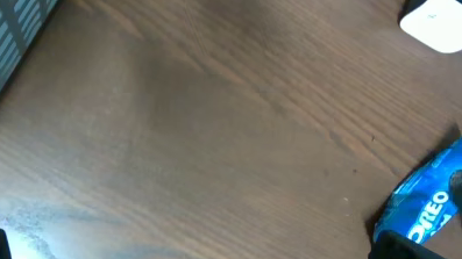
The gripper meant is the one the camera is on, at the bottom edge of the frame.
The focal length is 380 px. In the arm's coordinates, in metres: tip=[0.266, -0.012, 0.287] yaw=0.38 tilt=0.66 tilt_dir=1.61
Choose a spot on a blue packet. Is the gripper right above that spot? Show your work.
Blue packet: pixel (419, 210)
Going straight down, the gripper lands at: (111, 194)
Offset right in the picture ≈ 0.338 m
Offset up in the picture ≈ -0.019 m
Picture right, in the arm's axes = (cos(yaw), sin(yaw)) = (cos(0.38), sin(0.38)) = (0.929, 0.371)
Picture up, in the arm's axes = (-sin(yaw), cos(yaw)) = (-0.371, 0.929)
Move = offset right * picture right + offset up * picture up = 0.338 * (0.929, 0.371) + (-0.019) * (-0.371, 0.929) = (0.321, 0.108) m
New position = tip + move = (0.266, -0.012) + (0.321, 0.108) = (0.587, 0.096) m
Length of the move = sqrt(0.321^2 + 0.108^2) = 0.339 m
Lined up (within 0.02 m)? 0.339 >= 0.02, so no
